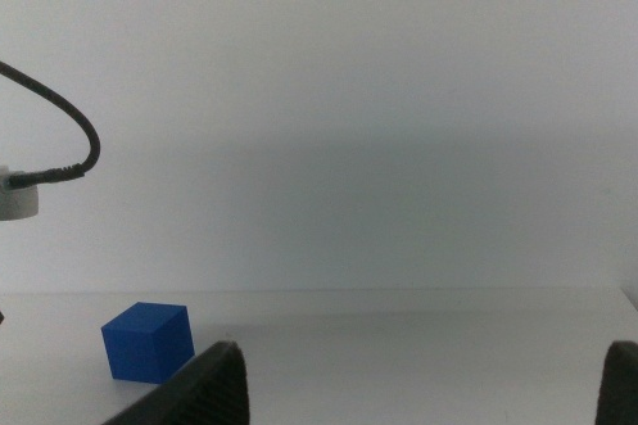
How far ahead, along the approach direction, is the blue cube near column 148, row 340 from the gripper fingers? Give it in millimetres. 320 millimetres
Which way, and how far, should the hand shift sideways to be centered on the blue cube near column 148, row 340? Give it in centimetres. left: 20.9 centimetres
